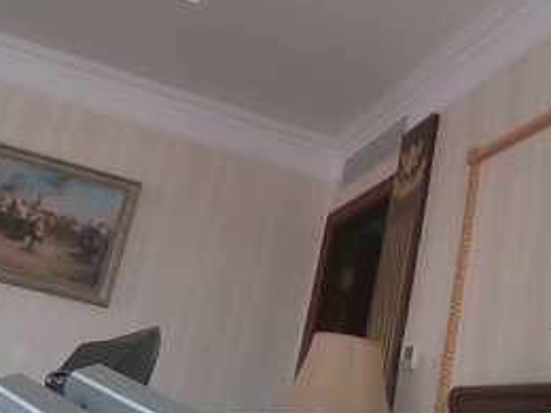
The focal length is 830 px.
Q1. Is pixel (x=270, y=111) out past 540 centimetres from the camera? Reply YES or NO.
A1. NO

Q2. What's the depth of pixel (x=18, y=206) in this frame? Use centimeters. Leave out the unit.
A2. 381

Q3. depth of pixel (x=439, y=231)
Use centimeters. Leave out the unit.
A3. 288

